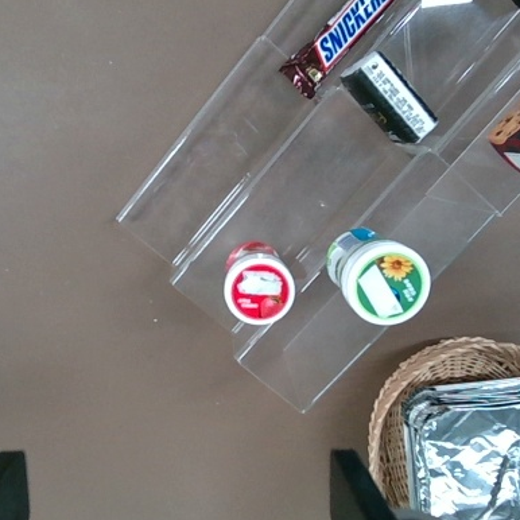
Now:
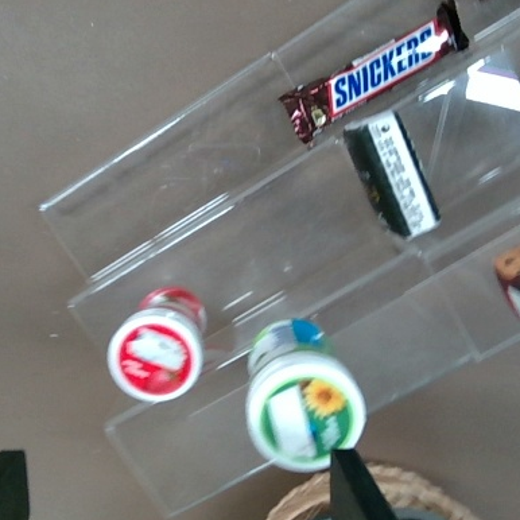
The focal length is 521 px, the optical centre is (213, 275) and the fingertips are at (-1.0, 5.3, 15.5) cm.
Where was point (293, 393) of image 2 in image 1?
[374, 269]
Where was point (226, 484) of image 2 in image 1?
[339, 374]
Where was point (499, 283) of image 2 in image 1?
[496, 152]
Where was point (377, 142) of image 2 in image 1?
[372, 77]
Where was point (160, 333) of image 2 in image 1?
[258, 271]
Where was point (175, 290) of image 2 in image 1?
[250, 243]
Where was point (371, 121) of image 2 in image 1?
[361, 64]
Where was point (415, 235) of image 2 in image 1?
[422, 138]
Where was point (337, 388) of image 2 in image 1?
[403, 258]
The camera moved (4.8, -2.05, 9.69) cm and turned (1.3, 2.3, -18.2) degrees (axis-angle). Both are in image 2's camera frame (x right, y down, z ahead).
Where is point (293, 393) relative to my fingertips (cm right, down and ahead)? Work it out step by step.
Same point in image 1: (374, 269)
Lens distortion: small
Corrected for the turn = (374, 269) rotated by (-1.3, -2.3, 18.2) degrees = (344, 327)
Shift in y = 327 − 393 = -66 px
Pixels from centre = 327 − 275 = 52 px
Depth = (focal length × move down − pixels from centre × move ahead) ÷ shift = (521 × (-2.05) − 52 × 9.69) ÷ (-66) = (-1068.05 − 503.88) ÷ (-66) = -1571.93 ÷ (-66) = 23.8 cm
Right of the camera = (x − centre x) × depth ÷ focal length = (293 − 213) × 23.8 ÷ 521 = 3.7 cm
Down from the camera = (y − centre y) × depth ÷ focal length = (393 − 275) × 23.8 ÷ 521 = 5.4 cm
From the fingertips = (right, down, depth) − fingertips = (3.7, 5.4, 23.8) − (-1.0, 5.3, 15.5) = (4.7, 0.1, 8.3) cm
Would closing now pinch that exact spot? no
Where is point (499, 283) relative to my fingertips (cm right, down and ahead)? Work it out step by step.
Same point in image 1: (496, 152)
Lens distortion: small
Corrected for the turn = (496, 152) rotated by (-1.3, -2.3, 18.2) degrees = (491, 255)
Shift in y = 255 − 283 = -28 px
Pixels from centre = 255 − 275 = -20 px
Depth = (focal length × move down − pixels from centre × move ahead) ÷ shift = (521 × (-2.05) − (-20) × 9.69) ÷ (-28) = (-1068.05 − (-193.8)) ÷ (-28) = -874.25 ÷ (-28) = 31.2 cm
Right of the camera = (x − centre x) × depth ÷ focal length = (499 − 213) × 31.2 ÷ 521 = 17.1 cm
Down from the camera = (y − centre y) × depth ÷ focal length = (283 − 275) × 31.2 ÷ 521 = 0.5 cm
From the fingertips = (right, down, depth) − fingertips = (17.1, 0.5, 31.2) − (-1.0, 5.3, 15.5) = (18.1, -4.8, 15.7) cm
Would closing now pinch that exact spot? no
